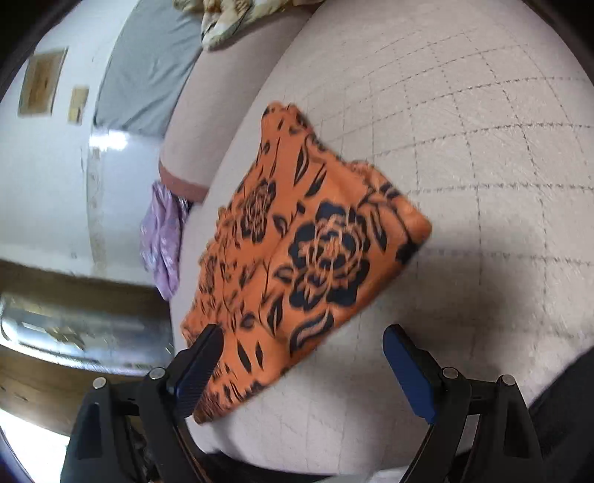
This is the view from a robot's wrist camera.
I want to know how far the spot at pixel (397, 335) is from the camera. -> 95mm
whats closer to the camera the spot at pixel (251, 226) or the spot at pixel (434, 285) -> The spot at pixel (434, 285)
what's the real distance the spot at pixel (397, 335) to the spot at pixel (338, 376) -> 70mm
